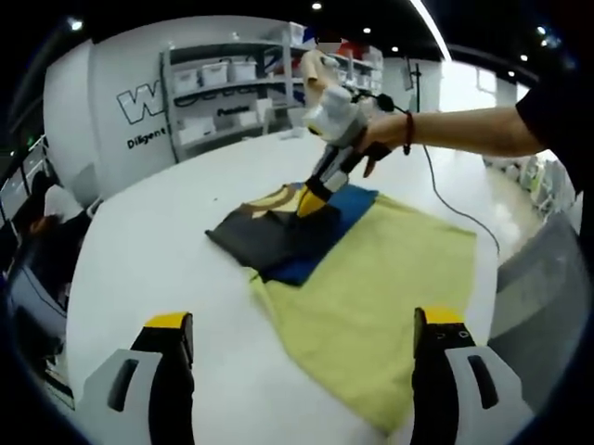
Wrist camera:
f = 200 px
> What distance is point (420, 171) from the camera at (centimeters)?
54.4 centimeters.
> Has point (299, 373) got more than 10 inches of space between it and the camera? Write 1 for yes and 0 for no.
0
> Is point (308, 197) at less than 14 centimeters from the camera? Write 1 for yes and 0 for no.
0
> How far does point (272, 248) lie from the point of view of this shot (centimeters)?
Its depth is about 28.8 centimeters.
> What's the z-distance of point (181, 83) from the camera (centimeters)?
Close to 133.9 centimeters.
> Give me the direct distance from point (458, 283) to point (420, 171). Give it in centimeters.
Approximately 45.0 centimeters.
